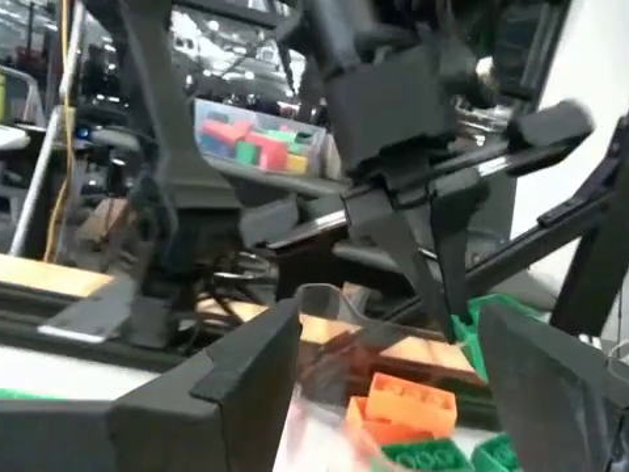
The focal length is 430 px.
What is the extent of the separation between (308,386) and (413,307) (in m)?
0.11

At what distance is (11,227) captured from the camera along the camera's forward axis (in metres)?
2.58

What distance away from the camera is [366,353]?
0.35 m

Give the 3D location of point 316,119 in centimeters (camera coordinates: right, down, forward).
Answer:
(0.5, -19.2, 70.7)

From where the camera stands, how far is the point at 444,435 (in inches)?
12.11

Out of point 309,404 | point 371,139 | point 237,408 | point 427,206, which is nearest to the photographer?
point 237,408

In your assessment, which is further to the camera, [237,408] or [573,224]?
[573,224]

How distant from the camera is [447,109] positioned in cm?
16.5

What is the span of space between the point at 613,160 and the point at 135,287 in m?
0.40

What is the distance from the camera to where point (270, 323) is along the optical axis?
0.09 m

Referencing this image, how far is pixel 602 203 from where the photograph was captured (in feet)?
1.06

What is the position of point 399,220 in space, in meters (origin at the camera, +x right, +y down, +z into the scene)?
(0.042, -0.007, 0.207)

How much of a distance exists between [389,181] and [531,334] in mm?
133

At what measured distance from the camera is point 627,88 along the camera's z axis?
241.1cm

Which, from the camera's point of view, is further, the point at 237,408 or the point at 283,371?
the point at 283,371

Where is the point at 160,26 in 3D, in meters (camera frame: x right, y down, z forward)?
(-0.136, -0.185, 0.386)

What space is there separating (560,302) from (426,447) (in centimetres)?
17.5

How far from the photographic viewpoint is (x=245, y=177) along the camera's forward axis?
612mm

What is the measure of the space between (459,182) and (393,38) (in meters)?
0.08

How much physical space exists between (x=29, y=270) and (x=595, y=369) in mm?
554

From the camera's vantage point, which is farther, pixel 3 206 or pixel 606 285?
pixel 3 206

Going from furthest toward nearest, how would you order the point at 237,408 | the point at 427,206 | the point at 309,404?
the point at 309,404 > the point at 427,206 > the point at 237,408

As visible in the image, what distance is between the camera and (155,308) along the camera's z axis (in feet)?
1.15
